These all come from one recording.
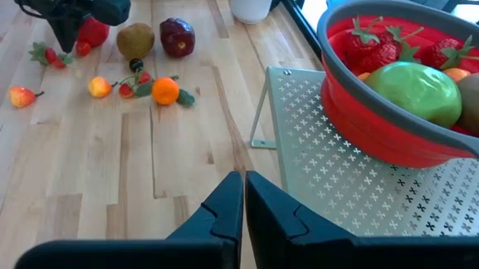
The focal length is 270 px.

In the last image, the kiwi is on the left.
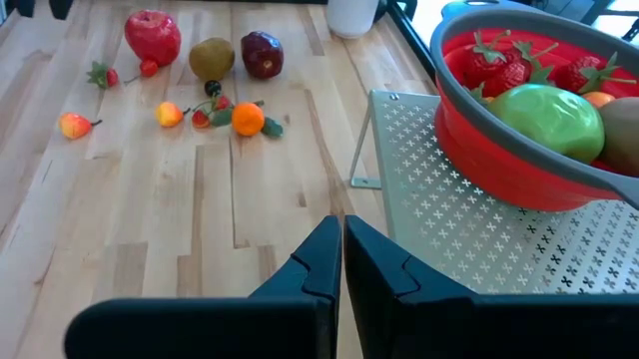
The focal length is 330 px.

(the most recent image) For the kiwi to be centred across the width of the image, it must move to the right.
